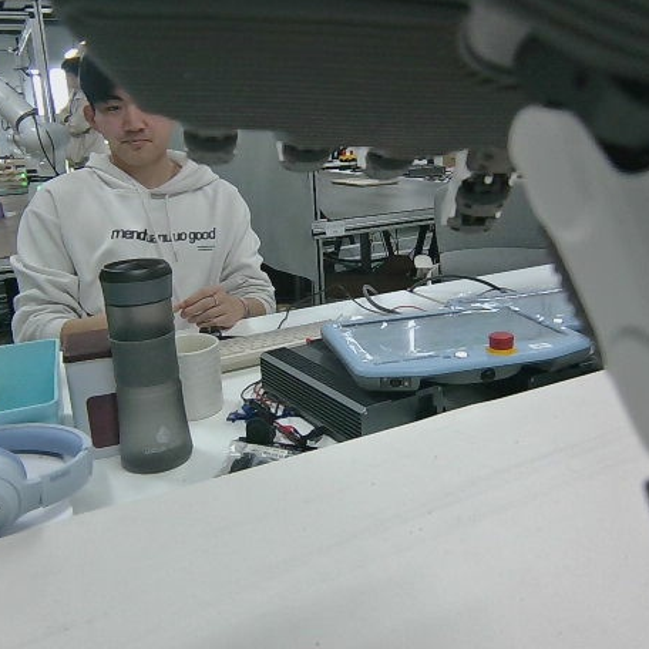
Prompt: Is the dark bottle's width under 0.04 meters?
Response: nope

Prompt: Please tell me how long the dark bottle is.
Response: 0.24 meters

